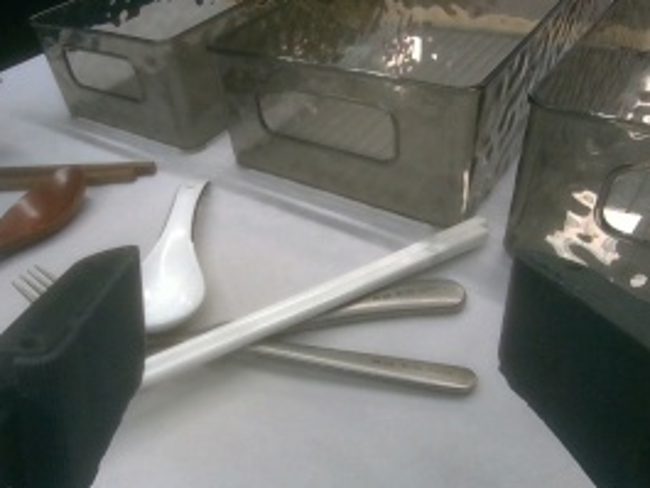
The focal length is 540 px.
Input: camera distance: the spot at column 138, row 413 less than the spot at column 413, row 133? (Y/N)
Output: Y
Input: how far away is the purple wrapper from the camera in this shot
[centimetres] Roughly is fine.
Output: This photo doesn't show any purple wrapper.
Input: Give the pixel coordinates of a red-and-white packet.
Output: I can't answer that: there isn't a red-and-white packet in the photo.
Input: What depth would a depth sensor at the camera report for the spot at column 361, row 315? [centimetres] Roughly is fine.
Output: It's about 23 cm away.
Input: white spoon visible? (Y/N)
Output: Y
